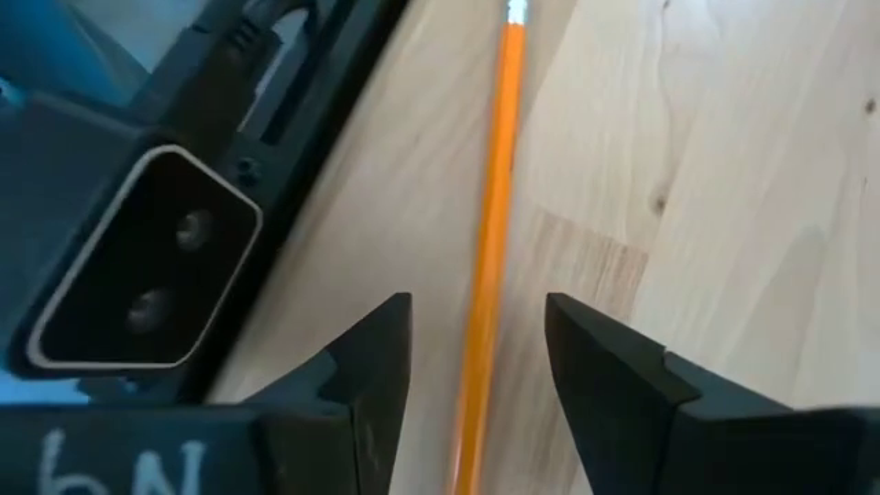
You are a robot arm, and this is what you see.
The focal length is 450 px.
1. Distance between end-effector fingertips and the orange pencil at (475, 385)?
Roughly 2.1 cm.
